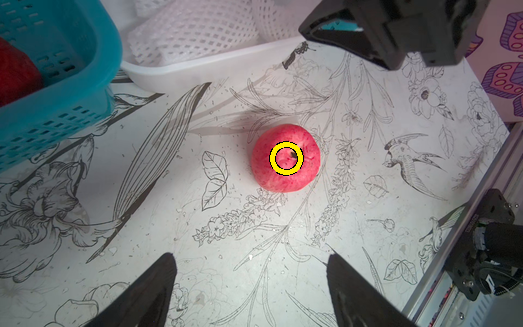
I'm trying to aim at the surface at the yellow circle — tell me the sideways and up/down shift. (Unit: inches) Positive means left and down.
(-1.3, -0.3)
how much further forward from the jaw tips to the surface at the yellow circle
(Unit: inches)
3.9
